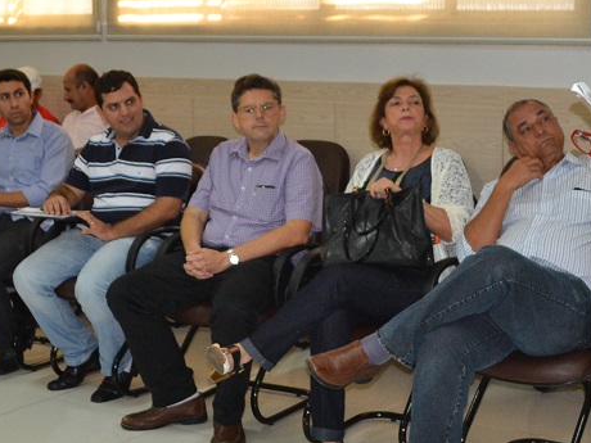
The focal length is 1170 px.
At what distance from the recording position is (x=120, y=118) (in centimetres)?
495

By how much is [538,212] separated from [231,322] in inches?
45.2

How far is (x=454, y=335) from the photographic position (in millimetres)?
3587

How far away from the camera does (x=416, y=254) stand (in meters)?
4.03

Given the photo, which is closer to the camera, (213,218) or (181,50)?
(213,218)

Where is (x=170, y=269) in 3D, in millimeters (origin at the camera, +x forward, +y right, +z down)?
(4507, -470, 178)

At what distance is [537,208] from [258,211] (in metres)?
1.14

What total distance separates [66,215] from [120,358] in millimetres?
654

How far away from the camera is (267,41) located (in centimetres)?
619

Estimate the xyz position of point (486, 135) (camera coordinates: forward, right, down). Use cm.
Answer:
(536, 88, -40)

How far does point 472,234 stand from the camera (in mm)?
4112

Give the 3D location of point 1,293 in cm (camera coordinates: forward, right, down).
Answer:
(520, -126, 31)

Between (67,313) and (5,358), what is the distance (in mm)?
444

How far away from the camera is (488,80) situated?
17.7ft

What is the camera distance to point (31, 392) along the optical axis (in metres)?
5.06

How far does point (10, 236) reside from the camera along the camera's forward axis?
17.2 feet

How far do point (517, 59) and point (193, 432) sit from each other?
2.22 metres

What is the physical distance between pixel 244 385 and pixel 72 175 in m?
1.50

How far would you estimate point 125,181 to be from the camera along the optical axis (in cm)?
506
